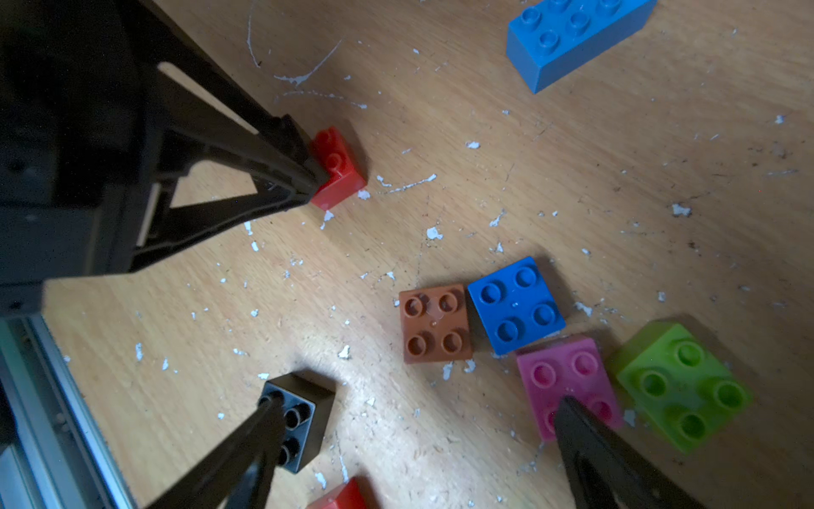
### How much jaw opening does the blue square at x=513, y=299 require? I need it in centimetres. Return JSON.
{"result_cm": 3.1}

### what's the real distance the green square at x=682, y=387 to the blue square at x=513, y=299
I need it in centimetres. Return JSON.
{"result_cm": 6.7}

